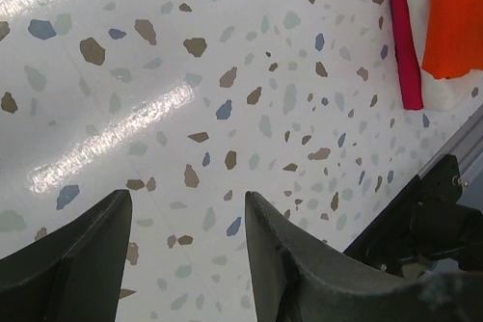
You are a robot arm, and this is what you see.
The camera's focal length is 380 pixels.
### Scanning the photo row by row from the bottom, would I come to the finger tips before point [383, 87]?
yes

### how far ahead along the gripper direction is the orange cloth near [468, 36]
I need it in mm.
217 mm

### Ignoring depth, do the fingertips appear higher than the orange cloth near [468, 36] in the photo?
no

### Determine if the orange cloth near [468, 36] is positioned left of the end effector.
no

